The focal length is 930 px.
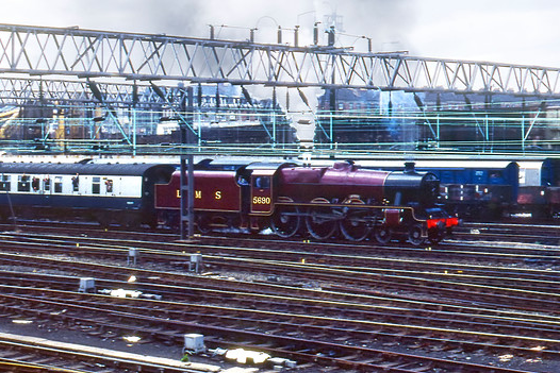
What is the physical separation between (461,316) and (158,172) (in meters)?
23.8

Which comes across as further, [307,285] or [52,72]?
[52,72]

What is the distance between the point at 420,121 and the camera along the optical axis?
61553 mm

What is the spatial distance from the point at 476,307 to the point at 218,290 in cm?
629

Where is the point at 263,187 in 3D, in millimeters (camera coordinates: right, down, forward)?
(-633, 42, 36127)

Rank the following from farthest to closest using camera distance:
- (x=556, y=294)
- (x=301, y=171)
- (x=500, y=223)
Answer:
1. (x=500, y=223)
2. (x=301, y=171)
3. (x=556, y=294)

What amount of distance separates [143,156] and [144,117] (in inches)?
1042

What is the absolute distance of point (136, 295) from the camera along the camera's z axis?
22082 millimetres

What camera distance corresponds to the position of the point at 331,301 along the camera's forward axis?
820 inches

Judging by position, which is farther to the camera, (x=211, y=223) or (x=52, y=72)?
(x=211, y=223)

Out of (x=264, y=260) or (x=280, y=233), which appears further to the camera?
(x=280, y=233)

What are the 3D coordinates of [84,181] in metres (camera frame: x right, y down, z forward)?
(-8.76, -0.24, 42.41)

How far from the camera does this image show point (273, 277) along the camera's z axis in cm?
2581

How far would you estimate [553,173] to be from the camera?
45.6 meters

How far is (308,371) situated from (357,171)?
19.6 meters

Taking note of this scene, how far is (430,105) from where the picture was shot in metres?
60.4

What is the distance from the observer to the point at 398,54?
1588 inches

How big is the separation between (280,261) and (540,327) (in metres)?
12.2

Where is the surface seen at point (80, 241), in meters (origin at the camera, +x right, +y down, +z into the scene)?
(-7.57, 2.11, 35.83)

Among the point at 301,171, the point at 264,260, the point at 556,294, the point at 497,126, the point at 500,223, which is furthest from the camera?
the point at 497,126

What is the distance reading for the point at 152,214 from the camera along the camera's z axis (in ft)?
135

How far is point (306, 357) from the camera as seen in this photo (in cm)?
1566

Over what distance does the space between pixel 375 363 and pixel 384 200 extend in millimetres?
17911
